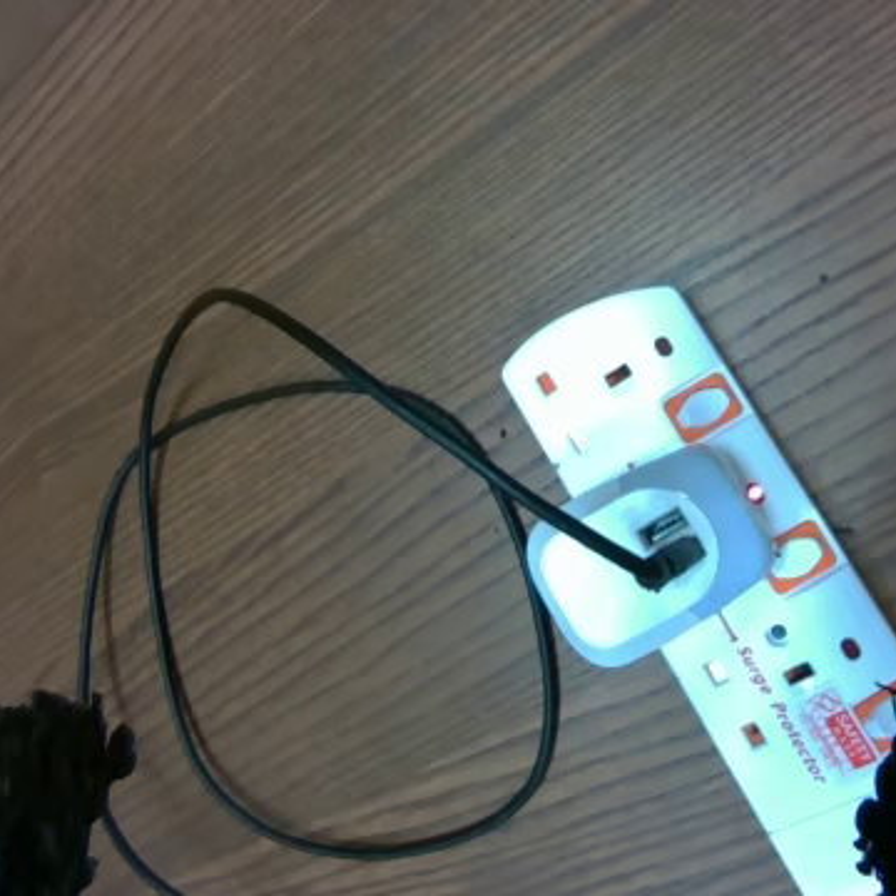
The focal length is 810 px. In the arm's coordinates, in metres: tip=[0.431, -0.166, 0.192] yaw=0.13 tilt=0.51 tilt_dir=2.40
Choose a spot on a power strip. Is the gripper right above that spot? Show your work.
Power strip: pixel (623, 387)
Going straight down, the gripper lands at: (660, 564)
Error right in the image ≈ -0.022 m
Error up in the image ≈ 0.046 m
Image right, in the arm's axes = (cos(yaw), sin(yaw)) = (cos(0.13), sin(0.13)) = (0.992, 0.130)
Image up, in the arm's axes = (-sin(yaw), cos(yaw)) = (-0.130, 0.992)
Move = error right × image right + error up × image up = -0.022 × (0.992, 0.130) + 0.046 × (-0.130, 0.992) = (-0.028, 0.043) m
Goal = tip + move = (0.431, -0.166) + (-0.028, 0.043) = (0.403, -0.123) m
Distance to move = √((-0.028)² + 0.043²) = 0.051 m
Lined up (within 0.02 m)? 0.051 ≥ 0.02, so no
